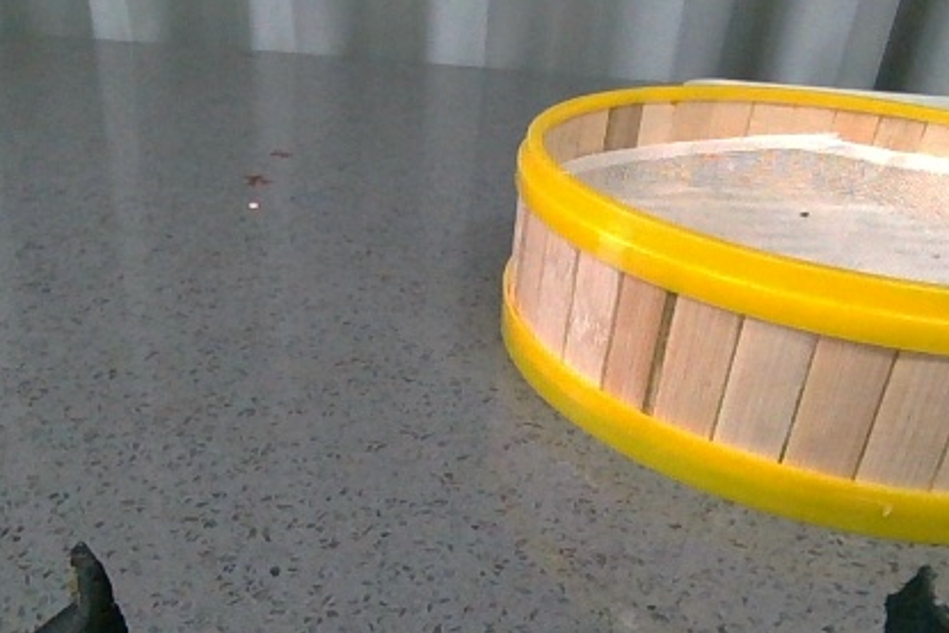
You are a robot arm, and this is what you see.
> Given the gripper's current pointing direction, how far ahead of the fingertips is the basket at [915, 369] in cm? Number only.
10.9
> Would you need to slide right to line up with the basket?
Yes.
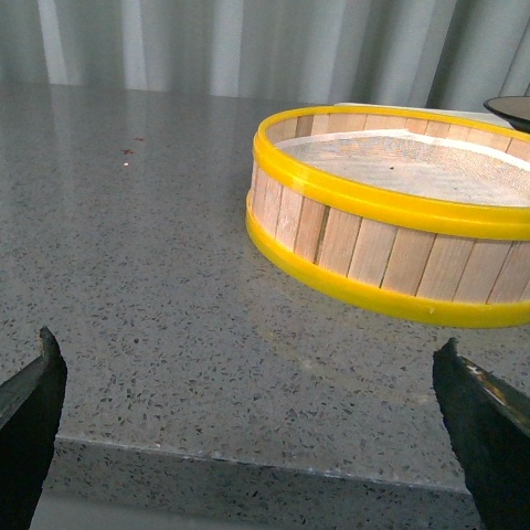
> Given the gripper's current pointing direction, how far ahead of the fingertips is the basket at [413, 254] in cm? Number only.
11.3
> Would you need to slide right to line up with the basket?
Yes.
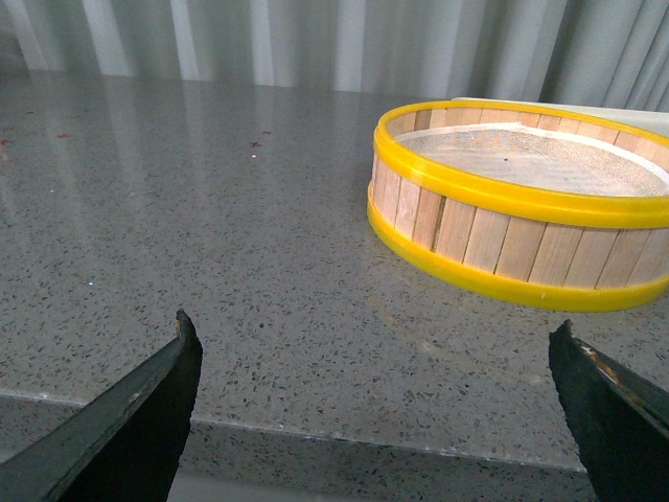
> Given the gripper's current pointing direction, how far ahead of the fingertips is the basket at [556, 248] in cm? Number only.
10.8
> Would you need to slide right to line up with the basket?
Yes.
